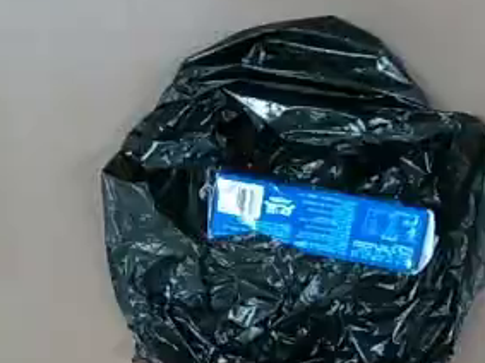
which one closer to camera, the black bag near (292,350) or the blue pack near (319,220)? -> the blue pack
